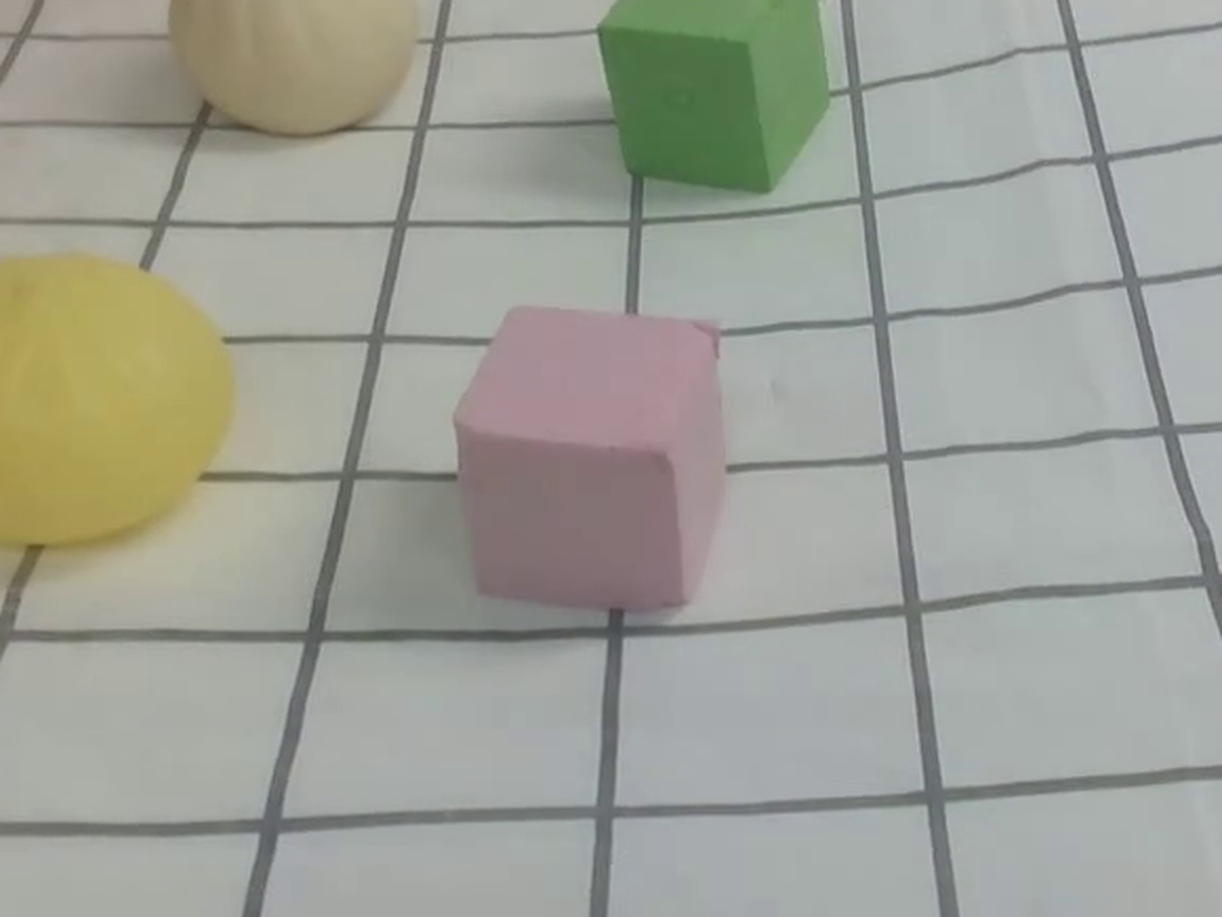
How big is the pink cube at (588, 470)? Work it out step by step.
True size ≈ 4.7 cm
Edge pixels: (583, 607), (595, 315)
Apparent size = √((595 - 583)² + (607 - 315)²) = 292 px
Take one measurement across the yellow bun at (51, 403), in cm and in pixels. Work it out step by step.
True size ≈ 4.6 cm
Edge pixels: (51, 257), (51, 543)
Apparent size = 543 - 257 = 286 px
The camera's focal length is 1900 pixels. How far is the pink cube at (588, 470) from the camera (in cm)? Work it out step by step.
Depth = focal length × true size / apparent size = 1900 × 4.7 / 292 = 30.6 cm
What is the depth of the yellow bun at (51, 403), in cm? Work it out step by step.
Depth = focal length × true size / apparent size = 1900 × 4.6 / 286 = 30.6 cm
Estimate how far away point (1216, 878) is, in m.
0.268
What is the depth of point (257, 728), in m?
0.287
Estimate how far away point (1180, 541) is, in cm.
32.0
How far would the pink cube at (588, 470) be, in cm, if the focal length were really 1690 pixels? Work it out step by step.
Depth = focal length × true size / apparent size = 1690 × 4.7 / 292 = 27.2 cm
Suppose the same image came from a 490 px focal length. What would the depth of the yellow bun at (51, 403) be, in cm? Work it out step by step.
Depth = focal length × true size / apparent size = 490 × 4.6 / 286 = 7.9 cm
